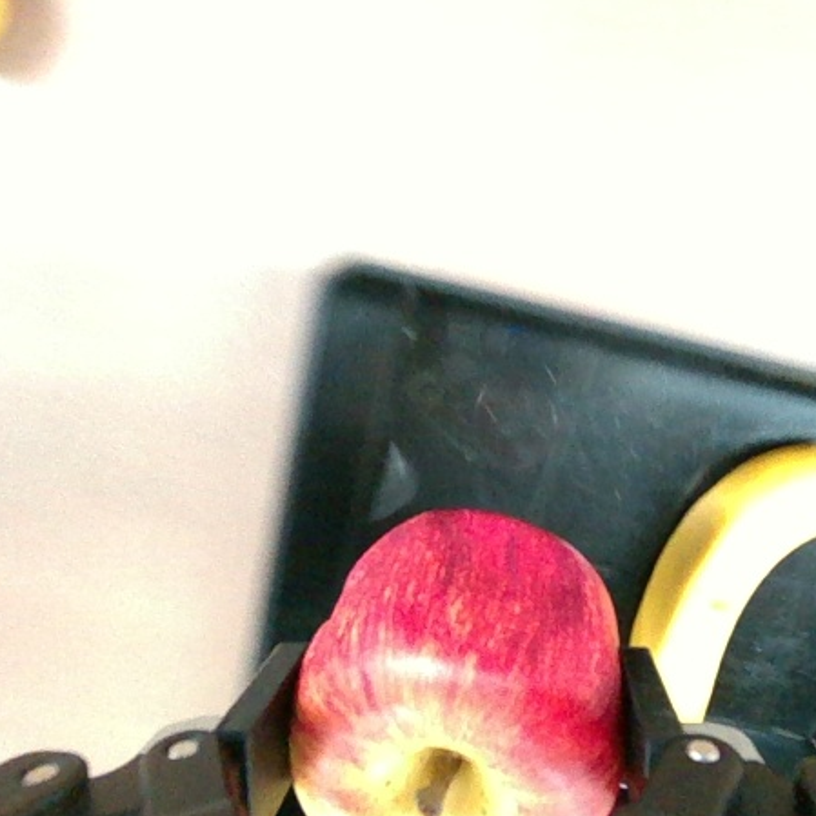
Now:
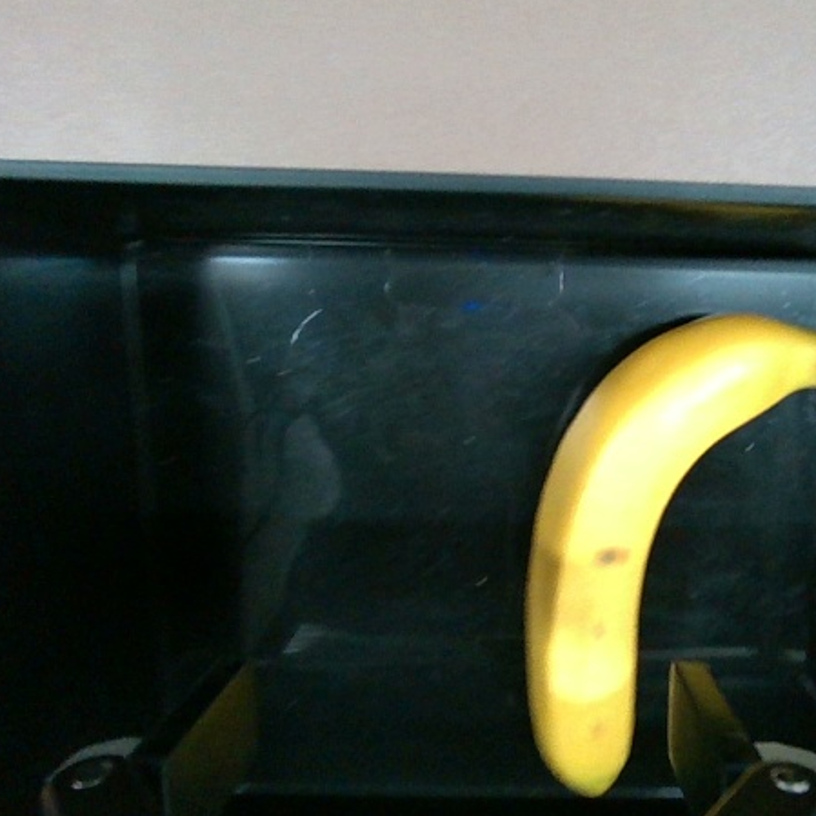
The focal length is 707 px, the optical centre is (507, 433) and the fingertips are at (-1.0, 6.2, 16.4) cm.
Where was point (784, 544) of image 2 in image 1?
out of view
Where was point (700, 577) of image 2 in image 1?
[766, 636]
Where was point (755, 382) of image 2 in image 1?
out of view
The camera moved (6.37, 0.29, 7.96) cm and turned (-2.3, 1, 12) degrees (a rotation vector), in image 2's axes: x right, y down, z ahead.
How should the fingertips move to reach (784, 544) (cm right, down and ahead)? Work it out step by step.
In image 1: out of view, so can't triangulate
Estimated depth ~ 26.7 cm
Right of the camera = (x - centre x) * depth / focal length = (784 - 507) * 26.7 / 707 = 10.5 cm
Down from the camera = (y - centre y) * depth / focal length = (544 - 433) * 26.7 / 707 = 4.2 cm
From the fingertips = (right, down, depth) - fingertips = (10.5, 4.2, 26.7) - (-1.0, 6.2, 16.4) = (11.5, -2.0, 10.3) cm
Between the fingers? no
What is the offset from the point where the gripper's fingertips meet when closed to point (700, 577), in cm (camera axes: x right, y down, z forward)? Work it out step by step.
In image 1: (766, 636)
Lens distortion: small
With the camera's turn undone = (766, 636) rotated by (2.3, -1, -12) degrees = (783, 549)
Disparity in x = 783 - 700 = 83 px
Pixels from centre = 783 - 507 = 276 px
Depth = (focal length * move right - pixels from centre * move ahead) / disparity = (707 * 6.37 - 276 * 7.96) / 83 = (4503.59 - 2196.96) / 83 = 2306.63 / 83 = 27.8 cm
Right of the camera = (x - centre x) * depth / focal length = (700 - 507) * 27.8 / 707 = 7.6 cm
Down from the camera = (y - centre y) * depth / focal length = (577 - 433) * 27.8 / 707 = 5.7 cm
From the fingertips = (right, down, depth) - fingertips = (7.6, 5.7, 27.8) - (-1.0, 6.2, 16.4) = (8.6, -0.5, 11.4) cm
Between the fingers? no
